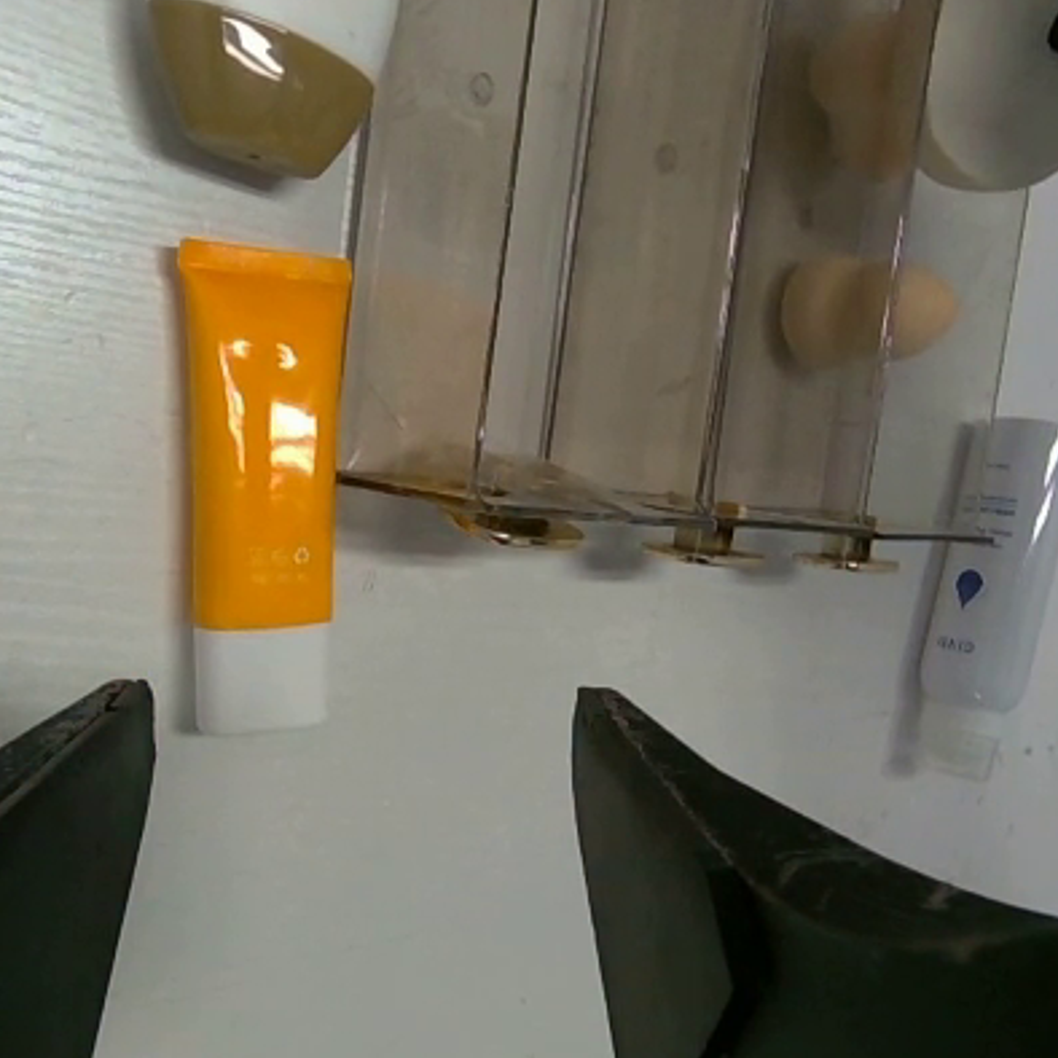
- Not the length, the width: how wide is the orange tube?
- 1.3 inches
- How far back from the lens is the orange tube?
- 9.7 inches
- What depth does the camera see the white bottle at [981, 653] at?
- 18.1 inches
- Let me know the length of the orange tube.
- 4.5 inches
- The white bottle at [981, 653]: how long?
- 6.3 inches
